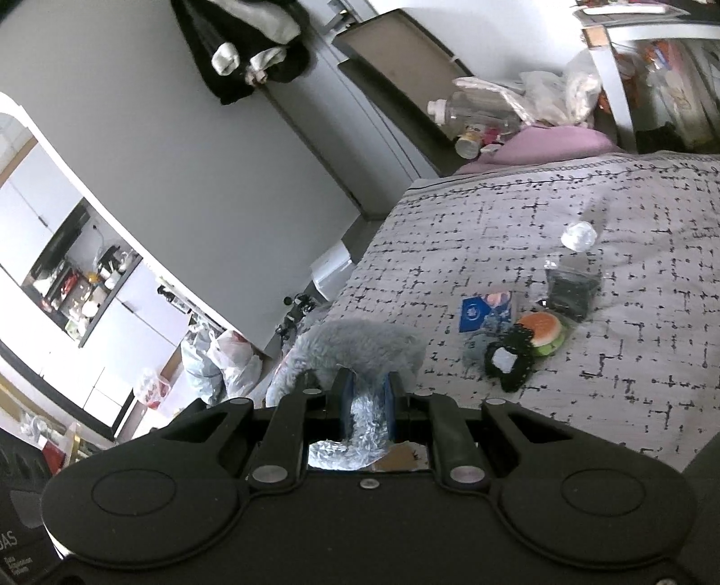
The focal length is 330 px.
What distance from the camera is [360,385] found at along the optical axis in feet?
0.45

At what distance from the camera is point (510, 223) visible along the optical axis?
1.586 feet

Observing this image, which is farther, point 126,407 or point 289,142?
point 126,407

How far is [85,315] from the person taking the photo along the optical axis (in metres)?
1.80

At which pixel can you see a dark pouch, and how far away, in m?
[572, 293], 0.323 m

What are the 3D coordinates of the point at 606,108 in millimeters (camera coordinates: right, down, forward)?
(527, -418, 519)

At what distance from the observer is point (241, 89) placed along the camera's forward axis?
1.17 meters

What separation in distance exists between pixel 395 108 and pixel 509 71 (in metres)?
0.43

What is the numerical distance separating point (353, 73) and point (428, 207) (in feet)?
1.30

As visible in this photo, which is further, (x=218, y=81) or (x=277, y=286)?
(x=277, y=286)

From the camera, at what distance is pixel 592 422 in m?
0.24

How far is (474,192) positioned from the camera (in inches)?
22.89

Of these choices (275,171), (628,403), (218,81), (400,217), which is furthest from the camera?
(275,171)

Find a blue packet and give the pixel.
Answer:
(484, 311)

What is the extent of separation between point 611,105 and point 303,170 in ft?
4.58

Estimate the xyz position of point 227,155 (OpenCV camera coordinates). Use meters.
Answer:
(-0.619, -0.613, 1.286)

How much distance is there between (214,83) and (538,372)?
1.47 m

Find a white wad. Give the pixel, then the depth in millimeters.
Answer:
(578, 235), 358 millimeters

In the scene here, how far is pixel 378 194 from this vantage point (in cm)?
163.7

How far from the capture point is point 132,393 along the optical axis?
2295 mm

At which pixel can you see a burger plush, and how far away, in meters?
[542, 331], 0.317 meters
